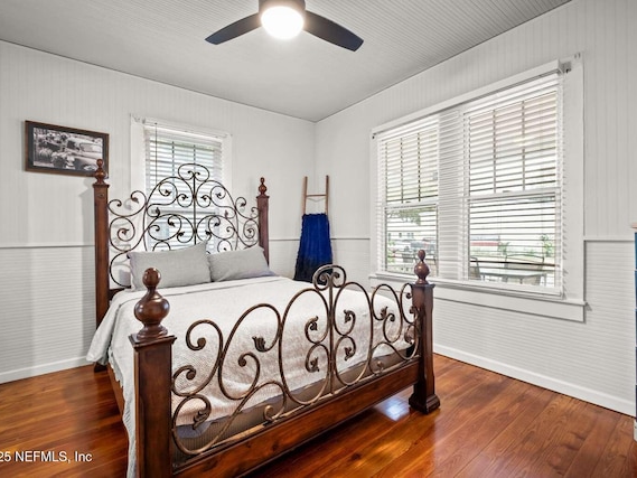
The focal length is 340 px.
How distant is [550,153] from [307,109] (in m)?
2.65

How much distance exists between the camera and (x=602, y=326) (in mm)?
2097

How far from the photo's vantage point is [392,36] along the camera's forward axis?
2.61 m

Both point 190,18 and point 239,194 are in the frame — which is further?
point 239,194

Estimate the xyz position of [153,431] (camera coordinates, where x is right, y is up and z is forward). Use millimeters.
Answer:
(-552, -648, 1160)

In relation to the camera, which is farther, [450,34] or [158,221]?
[158,221]

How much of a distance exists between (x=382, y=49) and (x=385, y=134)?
89 centimetres

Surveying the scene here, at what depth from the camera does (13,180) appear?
272 centimetres

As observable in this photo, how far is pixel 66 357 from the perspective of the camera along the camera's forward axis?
2.92m

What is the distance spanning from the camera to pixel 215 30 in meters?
2.56

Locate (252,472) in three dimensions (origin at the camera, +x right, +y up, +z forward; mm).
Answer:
(-299, -1067, 1559)

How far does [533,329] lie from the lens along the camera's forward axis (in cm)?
242

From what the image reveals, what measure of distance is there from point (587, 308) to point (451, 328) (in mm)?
1040

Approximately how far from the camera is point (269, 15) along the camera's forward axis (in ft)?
6.02

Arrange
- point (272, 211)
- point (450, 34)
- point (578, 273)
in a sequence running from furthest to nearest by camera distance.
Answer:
point (272, 211) > point (450, 34) > point (578, 273)

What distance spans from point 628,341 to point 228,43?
3.44m

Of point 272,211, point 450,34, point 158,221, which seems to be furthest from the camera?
point 272,211

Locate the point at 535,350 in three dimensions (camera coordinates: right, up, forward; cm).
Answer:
(157, -81, 241)

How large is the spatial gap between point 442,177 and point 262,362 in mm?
2304

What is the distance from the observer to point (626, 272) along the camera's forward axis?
78.5 inches

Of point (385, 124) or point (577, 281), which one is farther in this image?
point (385, 124)

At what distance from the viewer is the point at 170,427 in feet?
3.95

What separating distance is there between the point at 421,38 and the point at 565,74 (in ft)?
3.45
